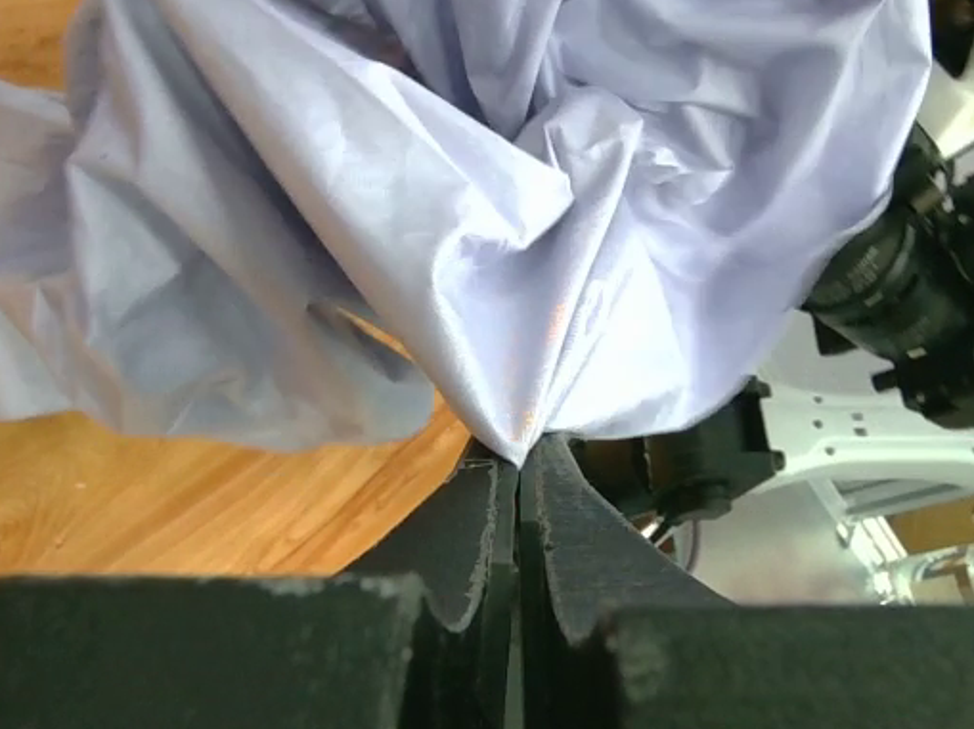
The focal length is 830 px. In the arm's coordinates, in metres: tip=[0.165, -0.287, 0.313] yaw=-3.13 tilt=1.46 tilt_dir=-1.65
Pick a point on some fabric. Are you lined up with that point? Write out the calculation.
Fabric: at (406, 138)
Where the gripper would land if lowered straight down: (60, 645)
Gap right in the image ≈ -0.037 m, ignoring height (the point only appears right of the landing spot because of the viewpoint)
Gap up in the image ≈ 0.037 m
Image right, in the arm's axes = (cos(yaw), sin(yaw)) = (cos(-3.13), sin(-3.13)) = (-1.000, -0.012)
Image up, in the arm's axes = (-sin(yaw), cos(yaw)) = (0.012, -1.000)
Move = gap right × image right + gap up × image up = -0.037 × (-1.000, -0.012) + 0.037 × (0.012, -1.000) = (0.037, -0.037) m
Target = tip + move = (0.165, -0.287) + (0.037, -0.037) = (0.202, -0.324) m
Distance to move = √(0.037² + (-0.037)²) = 0.052 m
Lined up (within 0.02 m)? 0.052 ≥ 0.02, so no
